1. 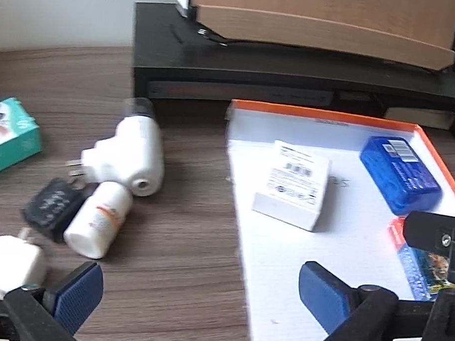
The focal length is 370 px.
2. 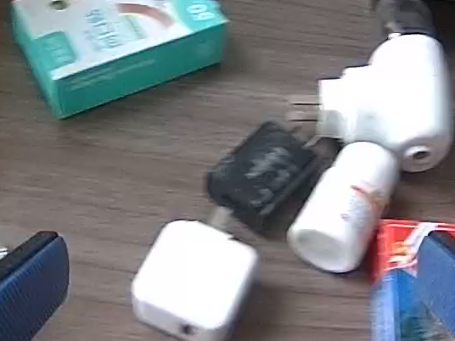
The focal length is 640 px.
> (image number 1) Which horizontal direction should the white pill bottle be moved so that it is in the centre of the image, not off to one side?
Right
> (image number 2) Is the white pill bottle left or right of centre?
Right
